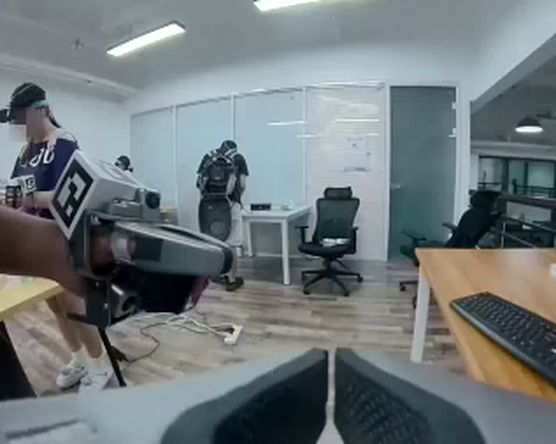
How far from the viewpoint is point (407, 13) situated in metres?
2.527

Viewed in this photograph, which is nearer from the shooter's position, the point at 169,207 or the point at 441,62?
the point at 441,62

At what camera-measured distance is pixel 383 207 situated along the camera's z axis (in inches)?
127.16

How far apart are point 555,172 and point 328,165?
583.7 centimetres

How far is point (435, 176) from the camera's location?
294.5cm

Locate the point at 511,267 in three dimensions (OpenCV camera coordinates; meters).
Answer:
(0.915, 0.192, 0.792)

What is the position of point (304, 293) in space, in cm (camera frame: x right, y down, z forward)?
(24.7, 71.2, 256.1)

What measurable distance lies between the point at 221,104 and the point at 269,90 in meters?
0.767

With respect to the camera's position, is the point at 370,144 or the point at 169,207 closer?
the point at 370,144

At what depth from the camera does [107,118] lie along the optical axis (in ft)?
13.065

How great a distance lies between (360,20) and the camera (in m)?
2.808

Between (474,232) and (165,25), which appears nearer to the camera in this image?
(474,232)

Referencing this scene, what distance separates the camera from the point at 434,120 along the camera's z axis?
283.4 cm

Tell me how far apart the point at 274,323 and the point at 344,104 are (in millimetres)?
2763

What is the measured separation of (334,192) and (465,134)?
1859mm

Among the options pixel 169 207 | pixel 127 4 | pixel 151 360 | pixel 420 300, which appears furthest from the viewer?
pixel 169 207

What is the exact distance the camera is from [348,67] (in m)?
3.060

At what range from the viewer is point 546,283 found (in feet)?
1.995

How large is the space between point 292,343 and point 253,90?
326.4 centimetres

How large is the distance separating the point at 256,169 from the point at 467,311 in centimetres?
341.9

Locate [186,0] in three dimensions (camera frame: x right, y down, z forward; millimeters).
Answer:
(-1215, -2623, 2637)

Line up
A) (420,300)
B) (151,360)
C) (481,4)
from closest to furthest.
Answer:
1. (420,300)
2. (151,360)
3. (481,4)

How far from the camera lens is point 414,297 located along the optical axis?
2.261 metres
